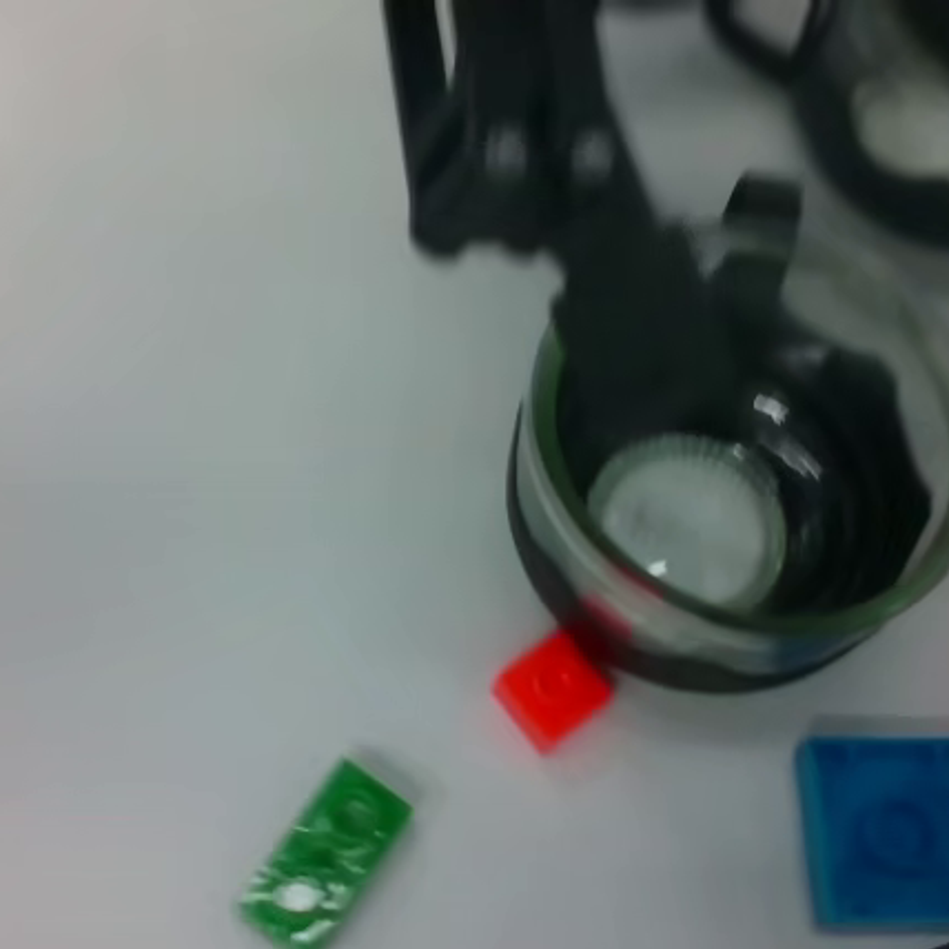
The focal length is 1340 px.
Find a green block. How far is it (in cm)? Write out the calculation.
Location: (300, 899)
Edge pixels: (270, 936), (383, 785)
Size in pixels = sqrt((383 - 270)^2 + (936 - 785)^2) = 189 px
True size ≈ 3.2 cm
Distance from the camera = focal length * true size / size in pixels = 1340 * 3.2 / 189 = 22.7 cm
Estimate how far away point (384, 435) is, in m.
0.271
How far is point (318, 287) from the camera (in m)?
0.282
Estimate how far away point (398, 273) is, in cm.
28.5
